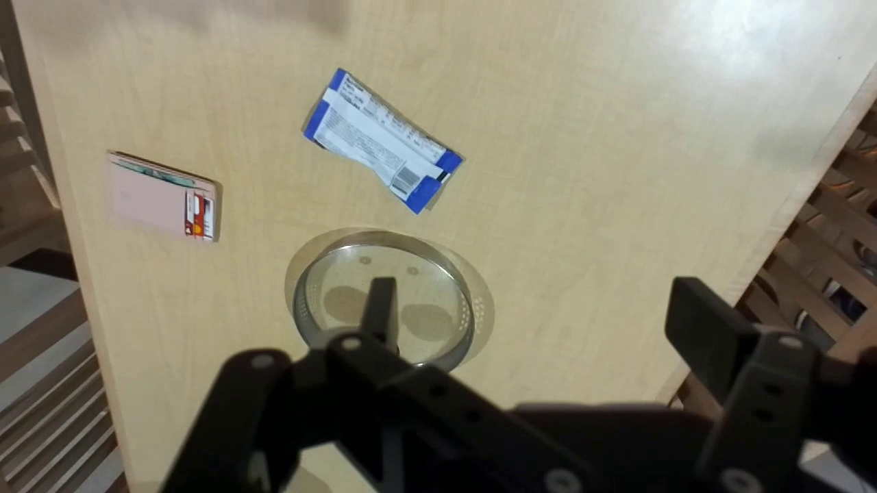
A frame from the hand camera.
For this photo, is the packet or the lid closer to the camera? Format: JSON Answer: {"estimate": "packet"}
Quick check: the packet wider than 4 centimetres? Format: JSON Answer: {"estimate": true}
The packet — real length? Answer in centimetres. Format: JSON Answer: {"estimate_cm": 14}
